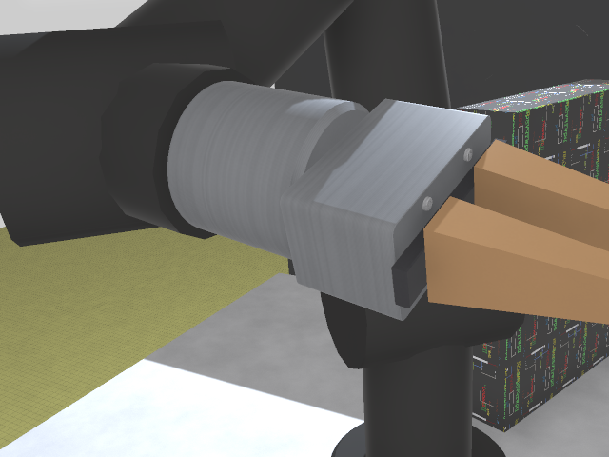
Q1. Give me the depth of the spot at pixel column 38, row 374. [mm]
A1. 2713

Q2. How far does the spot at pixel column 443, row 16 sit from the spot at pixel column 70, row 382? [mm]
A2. 2279

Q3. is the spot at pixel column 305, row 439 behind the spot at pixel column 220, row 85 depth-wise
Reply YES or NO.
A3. YES

